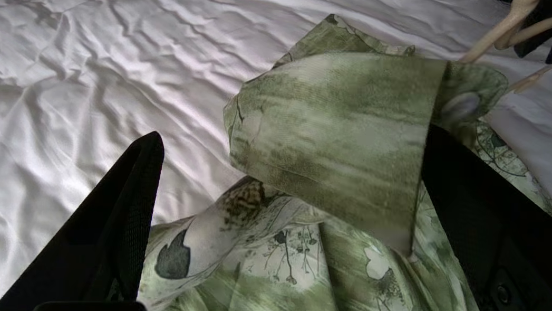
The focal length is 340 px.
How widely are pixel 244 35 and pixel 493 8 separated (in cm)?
40.8

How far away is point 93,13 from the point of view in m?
0.533

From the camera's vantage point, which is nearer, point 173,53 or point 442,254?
point 442,254

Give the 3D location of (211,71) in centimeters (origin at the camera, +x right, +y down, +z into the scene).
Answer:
(-9.6, -12.3, 49.4)

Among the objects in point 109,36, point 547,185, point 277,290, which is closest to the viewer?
point 277,290

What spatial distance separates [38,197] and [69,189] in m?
0.037

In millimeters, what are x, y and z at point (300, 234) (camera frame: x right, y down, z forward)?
(26, 88, 384)

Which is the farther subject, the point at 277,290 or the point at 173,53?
the point at 173,53

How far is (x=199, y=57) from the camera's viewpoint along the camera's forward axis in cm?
50.3

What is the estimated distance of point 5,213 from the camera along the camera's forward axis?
383 millimetres

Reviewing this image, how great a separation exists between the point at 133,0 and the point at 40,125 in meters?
0.258

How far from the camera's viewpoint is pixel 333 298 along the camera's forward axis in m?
0.346

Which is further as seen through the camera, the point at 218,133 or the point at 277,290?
the point at 218,133

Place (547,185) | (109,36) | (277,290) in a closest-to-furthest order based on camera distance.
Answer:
(277,290)
(547,185)
(109,36)

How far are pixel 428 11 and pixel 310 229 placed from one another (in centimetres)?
41.3

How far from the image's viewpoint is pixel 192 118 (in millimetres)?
455

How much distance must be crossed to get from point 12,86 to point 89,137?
155 millimetres

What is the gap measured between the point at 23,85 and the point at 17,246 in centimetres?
23.5

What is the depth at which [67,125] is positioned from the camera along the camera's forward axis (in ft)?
1.427

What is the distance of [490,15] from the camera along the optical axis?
561 mm

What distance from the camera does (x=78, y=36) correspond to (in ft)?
1.673

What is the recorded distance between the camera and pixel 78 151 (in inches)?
16.53

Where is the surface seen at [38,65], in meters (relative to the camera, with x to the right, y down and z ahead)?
(-0.353, -0.134, 0.483)
